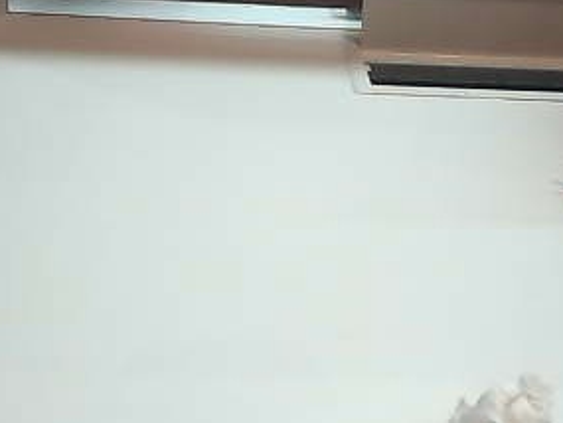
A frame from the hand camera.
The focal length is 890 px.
* **camera range to the spot at (240, 364):** 38.2 centimetres
* **the spot at (372, 174) ↔ the spot at (311, 253) distance:** 10.6 centimetres
* **the spot at (297, 200) distance from viewpoint:** 51.5 centimetres
* **the spot at (311, 253) depth from viewpoint:** 46.4 centimetres
* **sensor-to-spot at (160, 169) distance:** 54.3 centimetres
* **farther from lens, the spot at (372, 174) or the spot at (481, 311):** the spot at (372, 174)
* **the spot at (160, 169)–the spot at (481, 311) distance:** 21.8 centimetres
* **distance camera to the spot at (447, 82):** 70.1 centimetres
